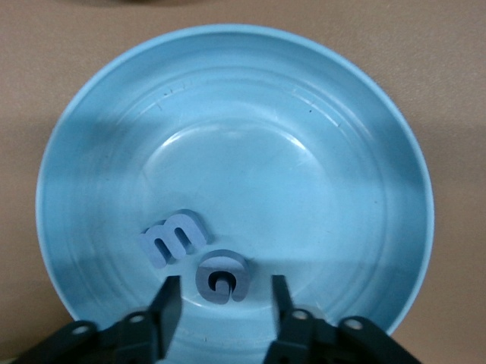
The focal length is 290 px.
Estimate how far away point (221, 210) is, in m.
0.165
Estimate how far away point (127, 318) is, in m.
0.114
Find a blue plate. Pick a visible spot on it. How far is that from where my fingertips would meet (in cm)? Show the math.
Where the fingertips would meet: at (225, 290), depth ~ 16.4 cm
Blue plate: at (304, 152), depth ~ 15.5 cm
Ahead = object depth - fingertip depth = 15.5 - 16.4 = -0.9 cm
Right of the fingertips ~ 4.3 cm
Down from the fingertips ~ -7.6 cm
Distance = sqrt(ahead**2 + right**2 + down**2) = sqrt((-0.9)**2 + 4.3**2 + (-7.6)**2) = 8.8 cm
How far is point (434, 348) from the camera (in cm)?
18.6
